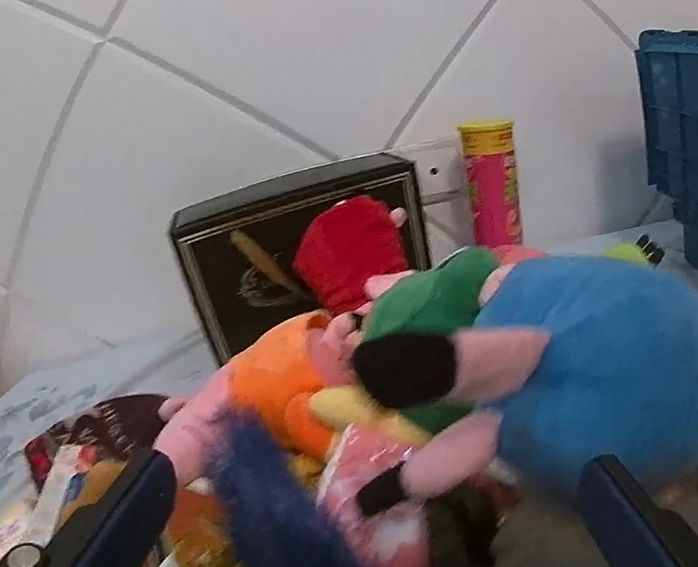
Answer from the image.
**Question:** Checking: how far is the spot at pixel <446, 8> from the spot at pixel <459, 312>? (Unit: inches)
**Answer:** The direct distance between the spot at pixel <446, 8> and the spot at pixel <459, 312> works out to 19.3 inches.

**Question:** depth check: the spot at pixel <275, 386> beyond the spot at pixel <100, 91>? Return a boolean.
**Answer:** false

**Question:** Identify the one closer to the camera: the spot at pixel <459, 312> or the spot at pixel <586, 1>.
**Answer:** Between the spot at pixel <459, 312> and the spot at pixel <586, 1>, the one more in the foreground is the spot at pixel <459, 312>.

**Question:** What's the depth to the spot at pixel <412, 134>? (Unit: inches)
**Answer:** Looking through the camera, the spot at pixel <412, 134> is about 25.0 inches away.

